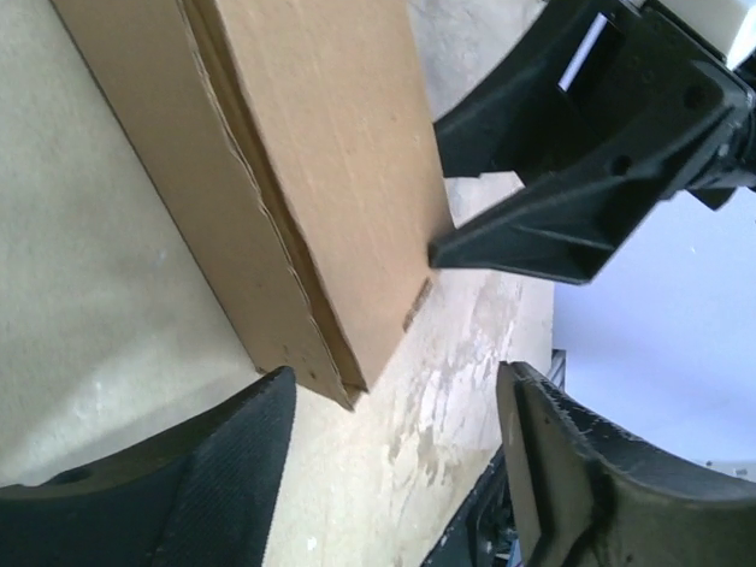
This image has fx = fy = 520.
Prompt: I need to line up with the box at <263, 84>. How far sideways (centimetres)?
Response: left by 3.2 centimetres

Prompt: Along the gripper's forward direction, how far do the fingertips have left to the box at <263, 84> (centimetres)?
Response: 3.6 centimetres

